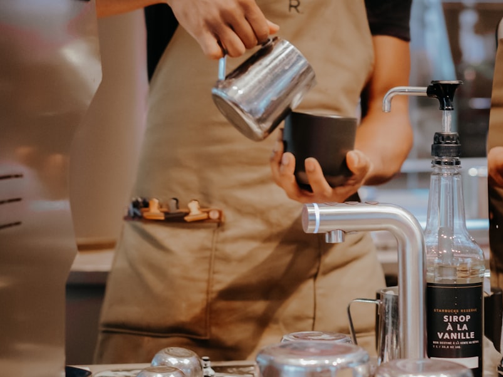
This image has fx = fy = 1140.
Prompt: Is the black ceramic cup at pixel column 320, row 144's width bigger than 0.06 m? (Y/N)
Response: Y.

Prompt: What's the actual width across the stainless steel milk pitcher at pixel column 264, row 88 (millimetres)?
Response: Around 99 mm.

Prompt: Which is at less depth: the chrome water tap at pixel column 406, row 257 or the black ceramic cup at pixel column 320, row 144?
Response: The chrome water tap.

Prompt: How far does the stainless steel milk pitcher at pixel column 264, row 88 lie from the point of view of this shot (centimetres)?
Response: Around 134.7 cm.

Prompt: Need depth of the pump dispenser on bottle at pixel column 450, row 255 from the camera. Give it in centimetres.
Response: Around 111.0 cm.

